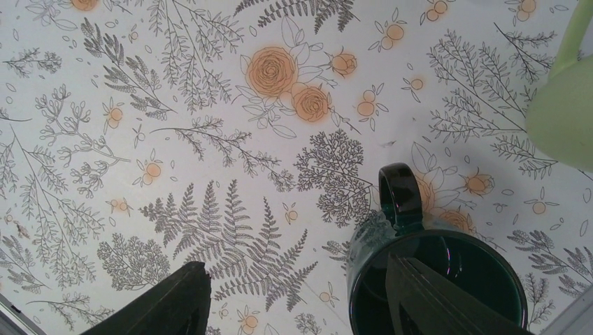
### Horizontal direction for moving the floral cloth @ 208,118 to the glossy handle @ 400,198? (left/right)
right

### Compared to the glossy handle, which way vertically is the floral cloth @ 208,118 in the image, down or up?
up

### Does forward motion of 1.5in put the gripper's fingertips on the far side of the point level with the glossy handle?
No

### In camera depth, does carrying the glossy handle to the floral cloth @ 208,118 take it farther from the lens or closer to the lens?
farther

